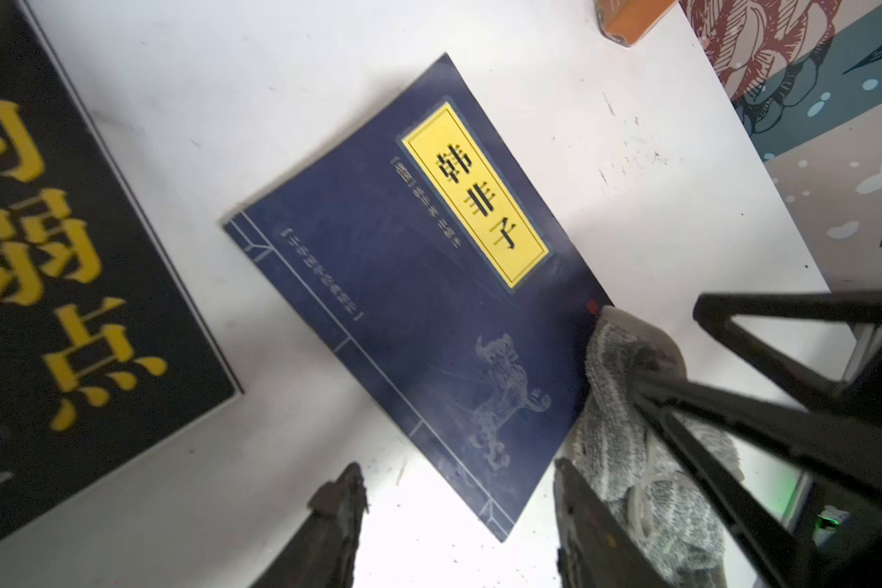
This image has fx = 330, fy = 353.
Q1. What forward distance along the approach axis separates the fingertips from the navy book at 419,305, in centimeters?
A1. 8.2 centimeters.

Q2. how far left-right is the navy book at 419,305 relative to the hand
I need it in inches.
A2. Left by 0.7 inches.

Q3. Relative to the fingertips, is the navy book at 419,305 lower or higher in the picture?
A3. Higher.

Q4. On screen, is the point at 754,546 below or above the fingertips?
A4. Below.

